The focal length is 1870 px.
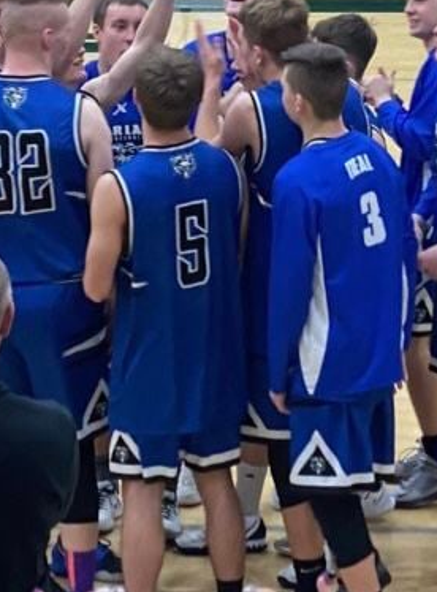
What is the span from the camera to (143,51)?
225 inches

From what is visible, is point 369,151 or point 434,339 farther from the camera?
point 434,339

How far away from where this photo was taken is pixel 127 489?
5.25 metres

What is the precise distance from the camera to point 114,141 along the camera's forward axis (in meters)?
6.29

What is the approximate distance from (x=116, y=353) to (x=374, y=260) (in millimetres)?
783

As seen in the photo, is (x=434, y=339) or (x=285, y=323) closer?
(x=285, y=323)

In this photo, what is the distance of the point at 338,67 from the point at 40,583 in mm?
1997

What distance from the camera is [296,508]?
5.37 meters

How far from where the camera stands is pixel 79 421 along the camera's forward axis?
5.40 m

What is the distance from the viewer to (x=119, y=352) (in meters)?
5.20

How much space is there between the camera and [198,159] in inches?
202

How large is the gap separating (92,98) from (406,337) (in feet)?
3.80

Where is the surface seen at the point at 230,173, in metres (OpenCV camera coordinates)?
(0.03, -0.34, 5.19)

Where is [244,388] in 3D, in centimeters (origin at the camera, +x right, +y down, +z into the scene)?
(7, 26, 533)

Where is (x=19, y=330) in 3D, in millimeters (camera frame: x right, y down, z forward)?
(-557, 95, 5266)

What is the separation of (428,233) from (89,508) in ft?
4.36

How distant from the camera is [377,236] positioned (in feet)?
16.3

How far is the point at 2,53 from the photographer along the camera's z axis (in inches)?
223

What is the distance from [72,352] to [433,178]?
4.11ft

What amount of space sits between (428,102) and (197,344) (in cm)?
123
